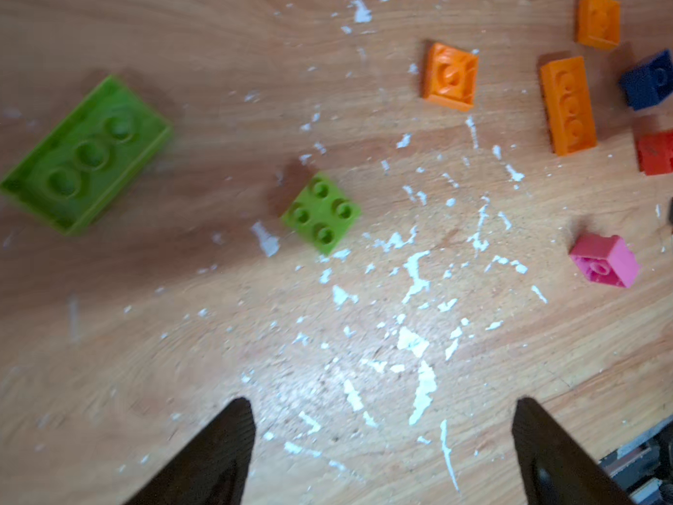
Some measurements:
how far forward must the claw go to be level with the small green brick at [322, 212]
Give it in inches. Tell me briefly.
Approximately 3.9 inches.
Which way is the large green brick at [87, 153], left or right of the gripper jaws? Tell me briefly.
Should be left.
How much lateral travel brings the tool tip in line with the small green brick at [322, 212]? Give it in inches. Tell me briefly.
1.3 inches left, roughly.
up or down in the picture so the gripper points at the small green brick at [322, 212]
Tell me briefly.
Up, in the camera frame.
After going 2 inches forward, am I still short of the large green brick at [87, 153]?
Yes.
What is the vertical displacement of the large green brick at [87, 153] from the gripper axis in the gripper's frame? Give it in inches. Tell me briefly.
Around 1.9 inches up, I think.
